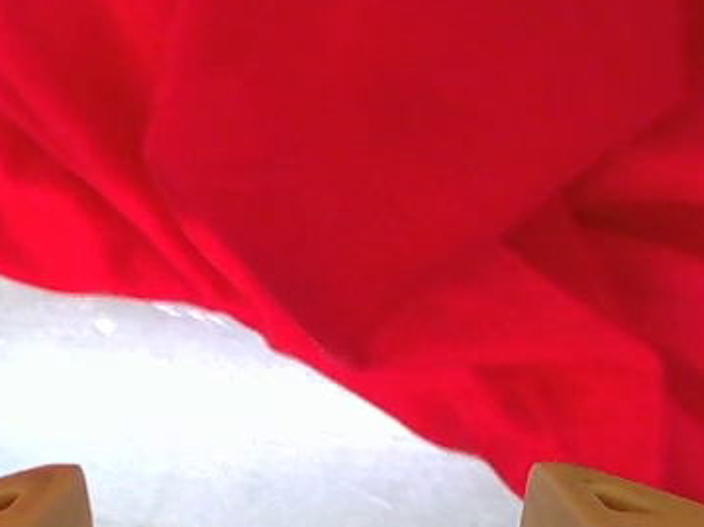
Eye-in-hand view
The camera is separated from the spot at pixel (x=650, y=212) by 16cm.
Going straight from the spot at pixel (x=151, y=400) to the spot at pixel (x=195, y=394) covers 1cm.
The spot at pixel (x=259, y=455) is at a depth of 19cm.
In this image, the depth of the spot at pixel (x=538, y=482) is roughly 9cm.
The distance from the camera to the spot at pixel (x=136, y=435) is 19cm.
